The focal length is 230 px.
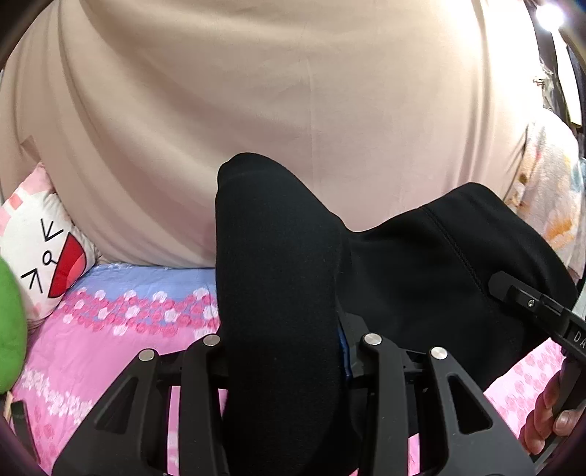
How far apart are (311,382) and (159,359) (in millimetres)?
62

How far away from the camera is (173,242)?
0.450 metres

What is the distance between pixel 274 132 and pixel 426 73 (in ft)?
1.018

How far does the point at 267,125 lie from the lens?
298mm

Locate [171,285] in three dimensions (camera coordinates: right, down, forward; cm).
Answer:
(-28.4, 10.9, 47.2)

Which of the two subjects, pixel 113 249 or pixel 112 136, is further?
pixel 113 249

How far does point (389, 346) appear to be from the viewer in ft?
0.246

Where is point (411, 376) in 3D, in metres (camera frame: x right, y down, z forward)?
(0.047, 0.054, 0.067)

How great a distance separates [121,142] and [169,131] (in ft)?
0.331

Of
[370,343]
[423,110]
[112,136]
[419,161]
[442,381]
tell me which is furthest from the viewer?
[419,161]

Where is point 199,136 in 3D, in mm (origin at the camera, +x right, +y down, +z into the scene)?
(-137, -154, 292)

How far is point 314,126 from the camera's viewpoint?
0.309 meters

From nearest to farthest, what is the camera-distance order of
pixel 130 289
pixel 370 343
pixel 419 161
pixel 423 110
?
1. pixel 370 343
2. pixel 423 110
3. pixel 419 161
4. pixel 130 289

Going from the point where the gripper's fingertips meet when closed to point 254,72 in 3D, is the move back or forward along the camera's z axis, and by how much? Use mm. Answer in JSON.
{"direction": "forward", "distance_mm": 114}

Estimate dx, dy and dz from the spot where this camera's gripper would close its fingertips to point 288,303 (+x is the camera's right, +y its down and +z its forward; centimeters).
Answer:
(-0.1, -0.7, -3.7)

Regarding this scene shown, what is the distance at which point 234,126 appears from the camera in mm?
291

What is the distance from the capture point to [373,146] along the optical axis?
342mm

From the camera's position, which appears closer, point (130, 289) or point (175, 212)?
point (175, 212)

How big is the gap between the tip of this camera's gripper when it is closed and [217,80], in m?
0.297

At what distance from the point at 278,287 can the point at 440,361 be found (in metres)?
0.076

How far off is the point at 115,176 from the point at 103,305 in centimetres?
30.4

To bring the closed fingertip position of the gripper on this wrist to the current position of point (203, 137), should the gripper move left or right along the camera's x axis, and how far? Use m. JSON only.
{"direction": "left", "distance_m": 0.131}

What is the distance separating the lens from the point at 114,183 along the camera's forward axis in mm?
341

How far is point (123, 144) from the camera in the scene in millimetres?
275

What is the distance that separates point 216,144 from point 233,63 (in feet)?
0.419

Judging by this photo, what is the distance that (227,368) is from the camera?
7.5 centimetres

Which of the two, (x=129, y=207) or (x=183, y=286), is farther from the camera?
(x=183, y=286)
